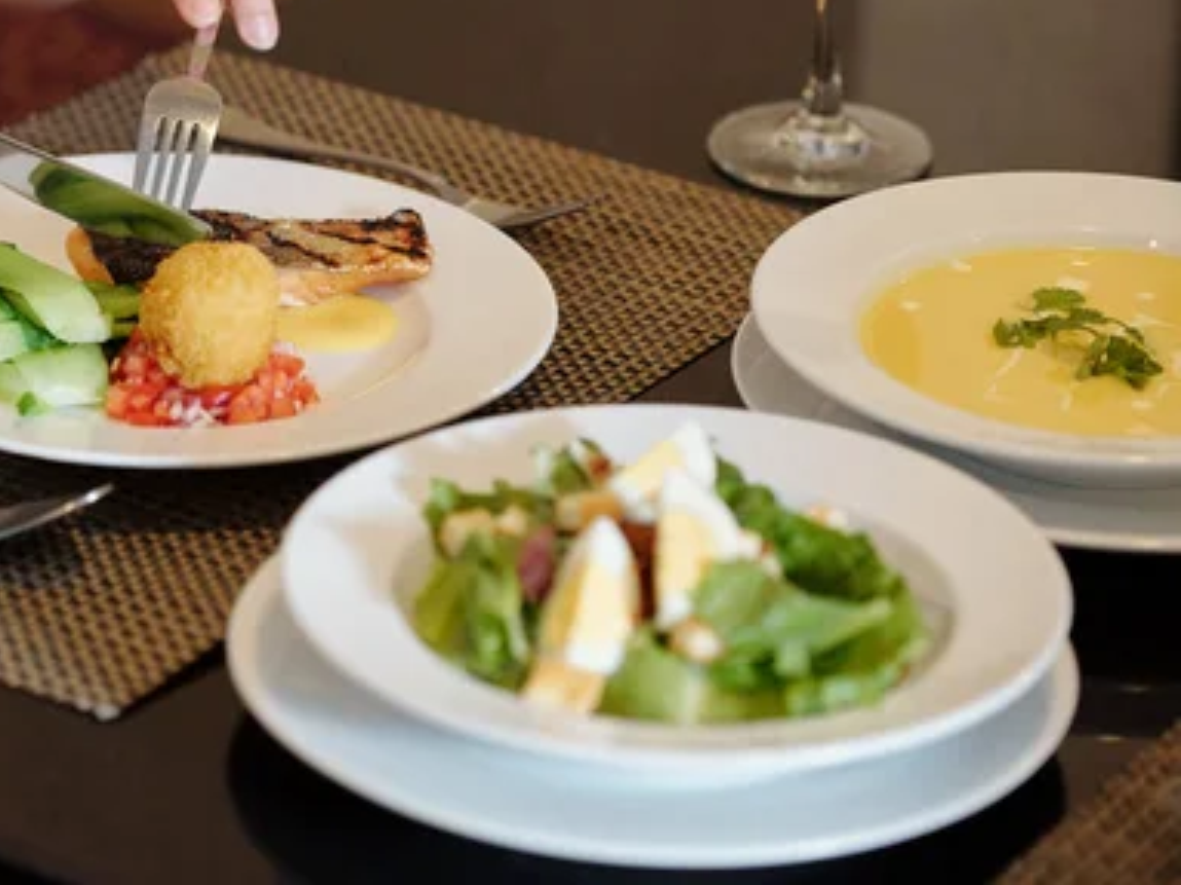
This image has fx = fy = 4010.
distance camera to the woven placemat at 118,550 (meters) = 1.28
distance camera to pixel 920,652 (meters) = 1.14
distance camera to the grilled fish fillet at 285,251 (meters) = 1.44
distance camera to pixel 880,285 (meters) = 1.39
distance camera to pixel 460,158 (meters) = 1.60
distance camera to the white plate at 602,797 (meters) = 1.12
